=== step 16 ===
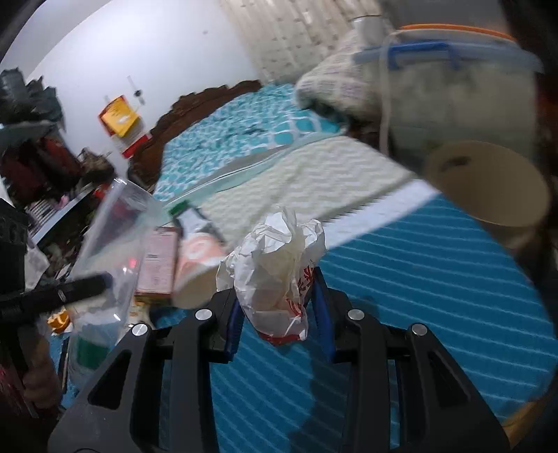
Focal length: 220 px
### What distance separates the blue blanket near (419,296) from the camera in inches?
5.3 in

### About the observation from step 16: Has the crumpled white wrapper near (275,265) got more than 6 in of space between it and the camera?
no

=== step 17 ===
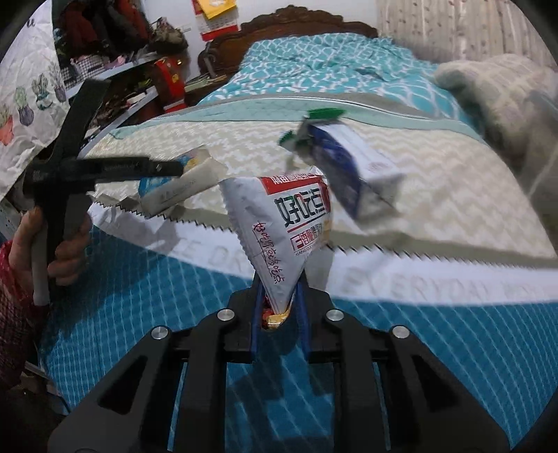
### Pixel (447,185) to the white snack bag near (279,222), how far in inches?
9.4 in

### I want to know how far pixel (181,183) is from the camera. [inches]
8.8 in

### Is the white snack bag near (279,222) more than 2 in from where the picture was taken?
yes

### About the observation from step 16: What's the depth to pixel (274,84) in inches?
80.5 in

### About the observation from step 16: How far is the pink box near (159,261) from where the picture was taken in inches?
10.2 in

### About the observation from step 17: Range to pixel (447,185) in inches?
8.0 in

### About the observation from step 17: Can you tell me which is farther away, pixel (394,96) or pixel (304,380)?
pixel (394,96)

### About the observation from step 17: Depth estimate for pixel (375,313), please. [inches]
5.0 in

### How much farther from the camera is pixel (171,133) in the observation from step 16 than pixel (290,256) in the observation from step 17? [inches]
73.0 in

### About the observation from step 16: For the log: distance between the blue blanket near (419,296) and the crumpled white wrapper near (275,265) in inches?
5.0 in

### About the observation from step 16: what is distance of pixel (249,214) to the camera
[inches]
14.3 in

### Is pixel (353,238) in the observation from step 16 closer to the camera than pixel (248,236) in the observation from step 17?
no

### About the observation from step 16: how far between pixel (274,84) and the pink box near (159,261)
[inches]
95.0 in

